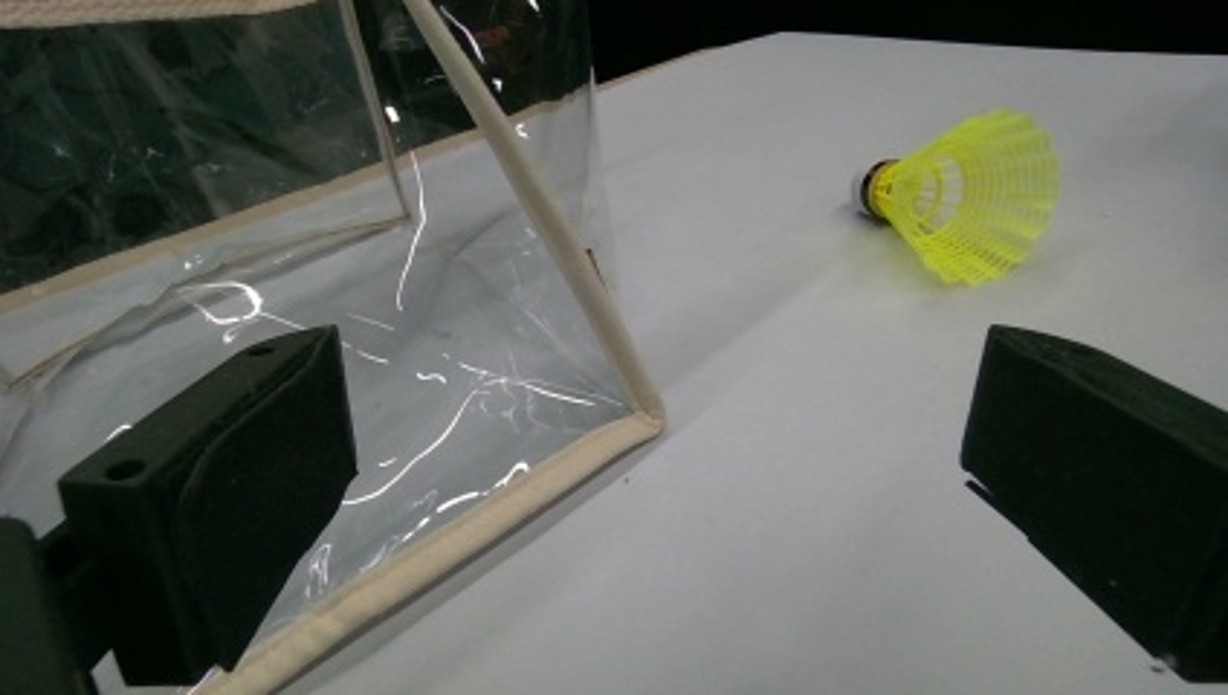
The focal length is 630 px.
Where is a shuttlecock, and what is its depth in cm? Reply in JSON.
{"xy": [968, 195], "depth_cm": 26.1}
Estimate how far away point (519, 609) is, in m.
0.16
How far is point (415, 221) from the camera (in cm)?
36.4
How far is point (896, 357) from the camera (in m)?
0.22
